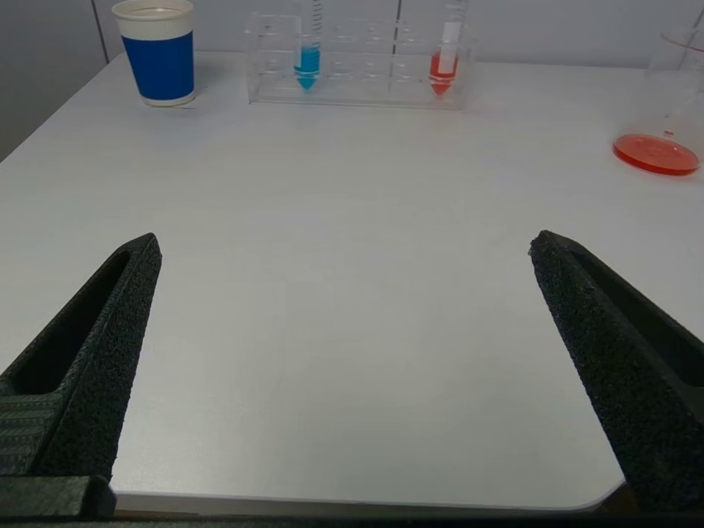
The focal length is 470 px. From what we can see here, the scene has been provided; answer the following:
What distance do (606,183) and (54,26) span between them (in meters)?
0.718

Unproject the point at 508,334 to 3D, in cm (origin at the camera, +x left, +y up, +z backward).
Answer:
(-9.2, -4.2, -29.0)

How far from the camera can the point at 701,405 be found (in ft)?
0.245

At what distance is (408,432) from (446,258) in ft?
0.456

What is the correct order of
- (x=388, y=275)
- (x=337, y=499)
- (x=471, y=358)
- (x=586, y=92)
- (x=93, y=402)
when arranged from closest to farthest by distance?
(x=93, y=402)
(x=337, y=499)
(x=471, y=358)
(x=388, y=275)
(x=586, y=92)

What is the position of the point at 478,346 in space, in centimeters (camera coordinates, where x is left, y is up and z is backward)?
(-7.3, -4.8, -28.1)

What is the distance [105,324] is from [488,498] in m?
0.194

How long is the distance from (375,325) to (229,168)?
0.211m

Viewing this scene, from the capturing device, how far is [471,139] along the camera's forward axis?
1.582ft

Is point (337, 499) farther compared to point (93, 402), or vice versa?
point (337, 499)

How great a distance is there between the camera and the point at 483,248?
0.349 meters

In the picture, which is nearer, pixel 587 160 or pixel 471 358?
pixel 471 358

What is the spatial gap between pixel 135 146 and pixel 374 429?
34.6cm

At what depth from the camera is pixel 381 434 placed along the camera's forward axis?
23.4cm

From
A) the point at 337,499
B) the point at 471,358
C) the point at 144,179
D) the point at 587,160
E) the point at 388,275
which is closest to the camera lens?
the point at 337,499

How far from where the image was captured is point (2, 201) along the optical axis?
351mm

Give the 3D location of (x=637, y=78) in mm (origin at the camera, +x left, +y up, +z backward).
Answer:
(-378, 247, -655)

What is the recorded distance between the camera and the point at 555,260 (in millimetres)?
115

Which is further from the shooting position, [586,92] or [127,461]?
[586,92]

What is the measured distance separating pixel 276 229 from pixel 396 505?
0.205 meters

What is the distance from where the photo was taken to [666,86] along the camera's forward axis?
436mm

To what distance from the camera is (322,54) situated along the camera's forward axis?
1.849 ft

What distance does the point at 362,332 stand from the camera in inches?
11.07
